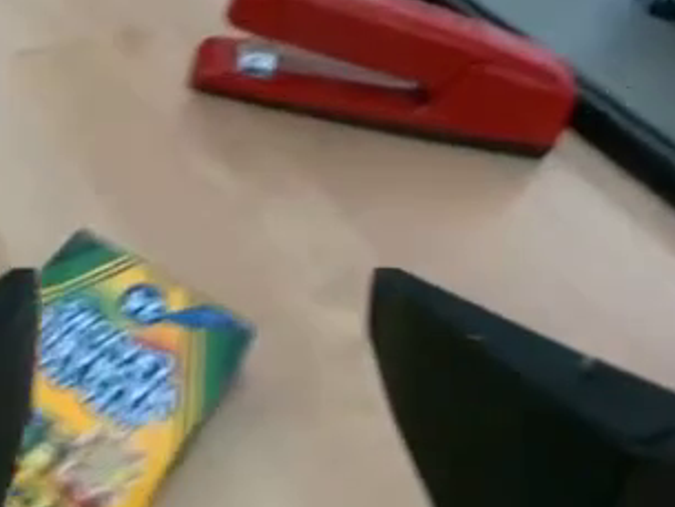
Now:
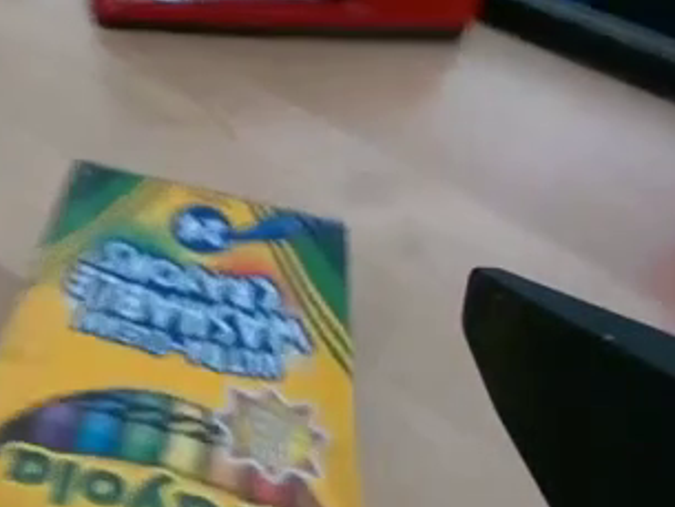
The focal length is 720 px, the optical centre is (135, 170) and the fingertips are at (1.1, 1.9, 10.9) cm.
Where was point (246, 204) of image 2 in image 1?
[188, 292]
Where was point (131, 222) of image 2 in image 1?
[96, 287]
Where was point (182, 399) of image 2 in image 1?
[61, 423]
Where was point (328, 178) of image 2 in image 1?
[315, 275]
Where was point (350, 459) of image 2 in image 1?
[145, 492]
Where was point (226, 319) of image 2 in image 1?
[123, 377]
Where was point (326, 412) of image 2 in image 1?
[153, 460]
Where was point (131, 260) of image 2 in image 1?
[83, 315]
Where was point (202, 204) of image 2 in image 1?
[153, 285]
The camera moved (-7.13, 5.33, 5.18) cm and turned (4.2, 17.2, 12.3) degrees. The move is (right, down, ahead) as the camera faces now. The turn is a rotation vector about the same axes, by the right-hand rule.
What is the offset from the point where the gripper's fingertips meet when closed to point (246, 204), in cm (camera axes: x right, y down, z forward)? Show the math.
In image 1: (188, 292)
Lens distortion: small
Without the rotation = (188, 292) rotated by (-4.2, -17.2, -12.3) degrees = (2, 359)
Parallax in x = 2 - 246 = -244 px
Pixels from centre = 2 - 135 = -133 px
Depth = (focal length * move right - pixels from centre * move ahead) / parallax = (720 * (-7.13) - (-133) * 5.18) / (-244) = (-5133.6 - (-688.94)) / (-244) = -4444.66 / (-244) = 18.2 cm
Right of the camera = (x - centre x) * depth / focal length = (246 - 135) * 18.2 / 720 = 2.8 cm
Down from the camera = (y - centre y) * depth / focal length = (204 - 170) * 18.2 / 720 = 0.9 cm
From the fingertips = (right, down, depth) - fingertips = (2.8, 0.9, 18.2) - (1.1, 1.9, 10.9) = (1.7, -1.0, 7.3) cm
Would the fingertips close on that exact spot? no
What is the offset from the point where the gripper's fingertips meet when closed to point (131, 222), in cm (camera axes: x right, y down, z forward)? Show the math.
In image 1: (96, 287)
Lens distortion: small
Without the rotation = (96, 287) rotated by (-4.2, -17.2, -12.3) degrees = (-97, 381)
Parallax in x = -97 - 131 = -228 px
Pixels from centre = -97 - 135 = -232 px
Depth = (focal length * move right - pixels from centre * move ahead) / parallax = (720 * (-7.13) - (-232) * 5.18) / (-228) = (-5133.6 - (-1201.76)) / (-228) = -3931.84 / (-228) = 17.2 cm
Right of the camera = (x - centre x) * depth / focal length = (131 - 135) * 17.2 / 720 = -0.1 cm
Down from the camera = (y - centre y) * depth / focal length = (222 - 170) * 17.2 / 720 = 1.2 cm
From the fingertips = (right, down, depth) - fingertips = (-0.1, 1.2, 17.2) - (1.1, 1.9, 10.9) = (-1.2, -0.7, 6.3) cm
Would the fingertips close on that exact spot? no
